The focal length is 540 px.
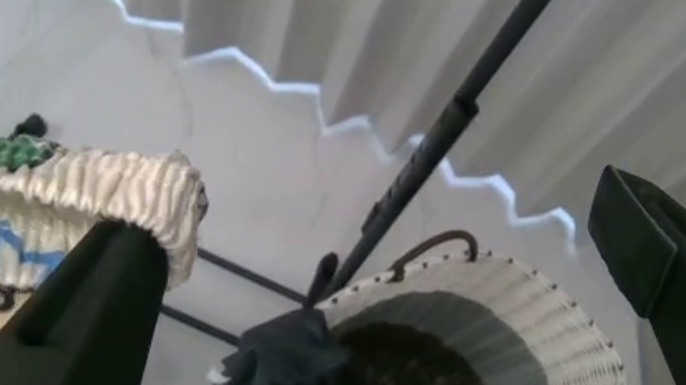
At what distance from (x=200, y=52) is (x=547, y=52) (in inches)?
33.72

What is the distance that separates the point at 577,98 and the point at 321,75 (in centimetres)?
62.8

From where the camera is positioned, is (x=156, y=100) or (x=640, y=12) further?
(x=156, y=100)

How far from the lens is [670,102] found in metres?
1.151

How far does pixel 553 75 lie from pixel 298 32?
1.963 ft

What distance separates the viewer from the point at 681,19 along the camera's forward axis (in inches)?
39.61

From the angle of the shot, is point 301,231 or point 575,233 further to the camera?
point 575,233

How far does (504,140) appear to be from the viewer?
1.339 m

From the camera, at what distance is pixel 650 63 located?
1084mm

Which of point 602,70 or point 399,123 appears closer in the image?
point 602,70

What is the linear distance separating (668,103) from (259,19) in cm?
96.2

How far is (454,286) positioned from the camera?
0.884m

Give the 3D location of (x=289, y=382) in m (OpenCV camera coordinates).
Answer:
(-0.059, 0.213, 0.605)

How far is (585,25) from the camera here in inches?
41.37

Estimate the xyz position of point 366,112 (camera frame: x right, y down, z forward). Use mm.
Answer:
(62, -212, 1416)

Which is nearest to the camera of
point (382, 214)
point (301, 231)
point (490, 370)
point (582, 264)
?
point (382, 214)

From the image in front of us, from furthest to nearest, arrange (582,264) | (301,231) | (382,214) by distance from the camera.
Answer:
(582,264)
(301,231)
(382,214)

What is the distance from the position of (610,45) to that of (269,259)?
2.772 ft

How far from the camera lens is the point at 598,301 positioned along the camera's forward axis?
1.414 metres

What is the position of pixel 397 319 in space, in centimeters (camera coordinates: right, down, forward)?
(10.0, 22.9, 97.7)

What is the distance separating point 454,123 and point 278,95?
951 millimetres

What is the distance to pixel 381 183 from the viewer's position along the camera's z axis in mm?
1390

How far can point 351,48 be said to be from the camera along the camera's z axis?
125.5cm
